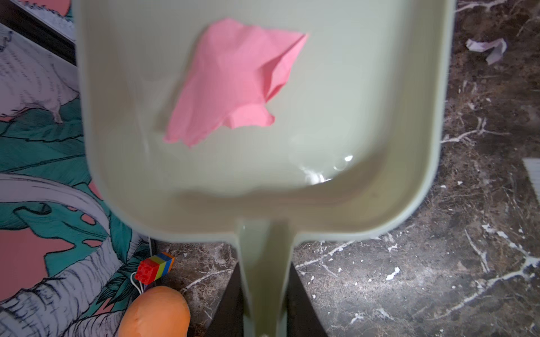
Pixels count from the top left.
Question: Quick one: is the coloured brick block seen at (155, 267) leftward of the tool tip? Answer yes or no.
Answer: Yes.

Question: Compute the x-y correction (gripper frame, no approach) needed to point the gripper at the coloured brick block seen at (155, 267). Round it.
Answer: Left 22 centimetres, down 26 centimetres.

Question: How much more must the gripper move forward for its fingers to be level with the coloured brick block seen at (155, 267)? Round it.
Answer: Approx. 19 centimetres.

